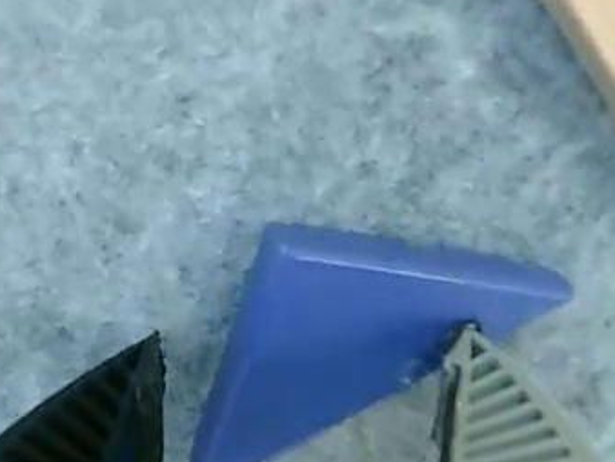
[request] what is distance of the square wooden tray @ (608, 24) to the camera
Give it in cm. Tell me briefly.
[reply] Roughly 10.4 cm from the viewpoint.
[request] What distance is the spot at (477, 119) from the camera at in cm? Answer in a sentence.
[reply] It's roughly 11.6 cm from the lens.
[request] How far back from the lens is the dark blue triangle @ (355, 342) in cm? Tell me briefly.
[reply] Approximately 11.9 cm.
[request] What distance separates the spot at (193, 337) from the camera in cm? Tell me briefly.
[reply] 12.3 cm.
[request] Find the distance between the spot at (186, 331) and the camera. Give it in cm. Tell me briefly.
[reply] Approximately 12.2 cm.
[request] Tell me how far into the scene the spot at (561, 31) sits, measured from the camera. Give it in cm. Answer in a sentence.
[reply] I'd estimate 11.2 cm.
